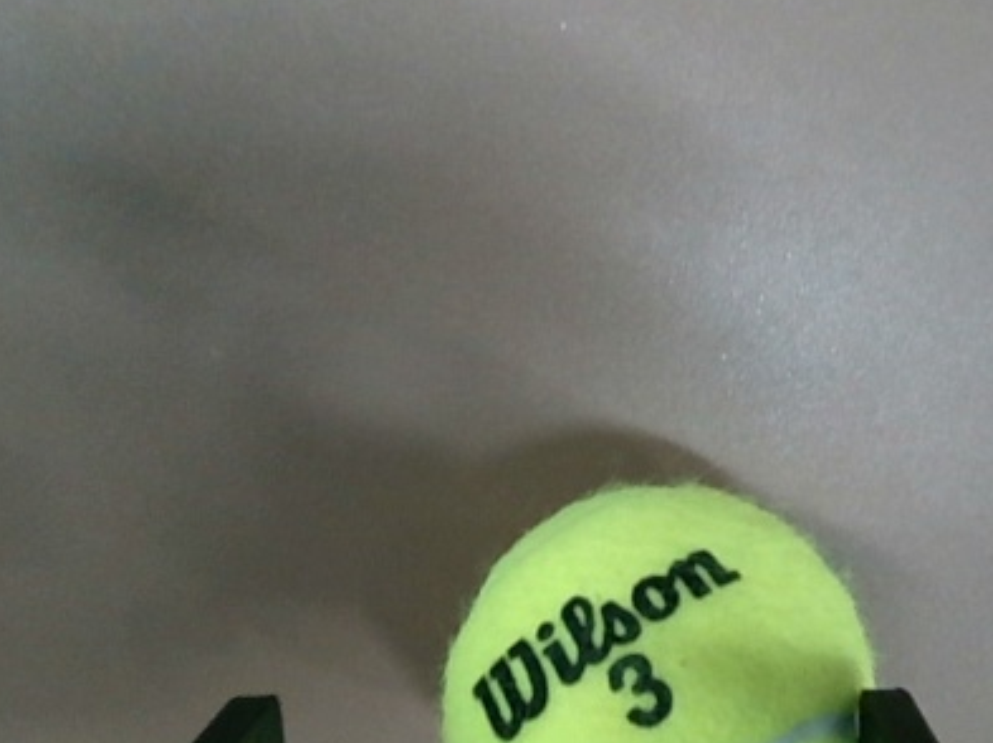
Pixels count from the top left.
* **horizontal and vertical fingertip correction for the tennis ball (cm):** 1 to the right / 2 up
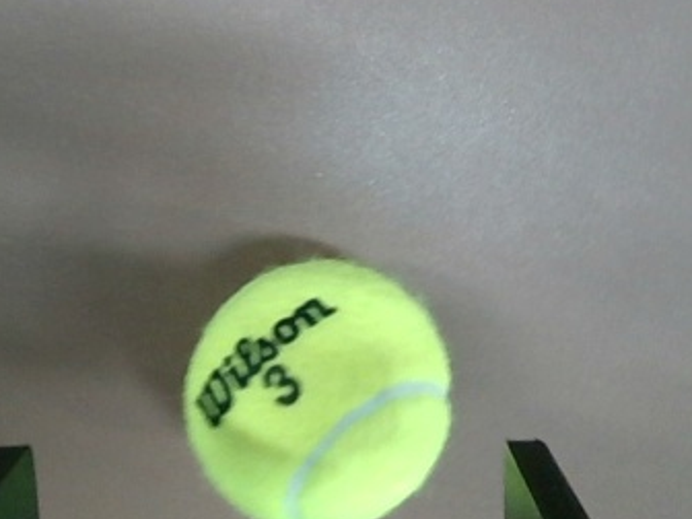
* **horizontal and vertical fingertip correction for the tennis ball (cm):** 1 to the right / 0 up
